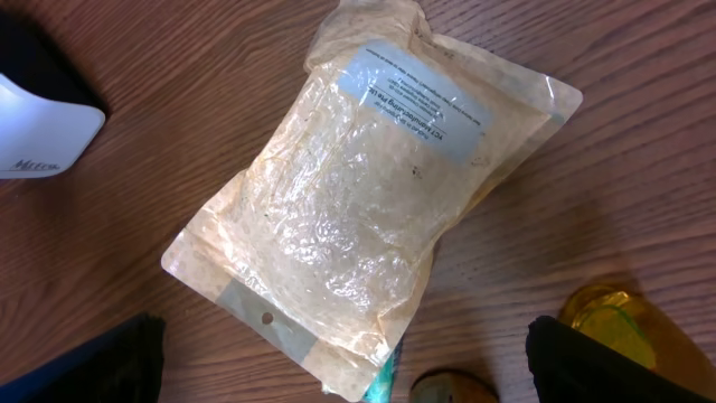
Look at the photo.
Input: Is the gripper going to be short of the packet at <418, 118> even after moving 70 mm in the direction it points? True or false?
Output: true
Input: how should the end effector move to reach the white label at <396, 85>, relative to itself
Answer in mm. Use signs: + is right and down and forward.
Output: [20, -48, 119]
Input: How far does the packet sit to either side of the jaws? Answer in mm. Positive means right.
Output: 32
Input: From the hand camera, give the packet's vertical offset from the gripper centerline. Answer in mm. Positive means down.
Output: -32
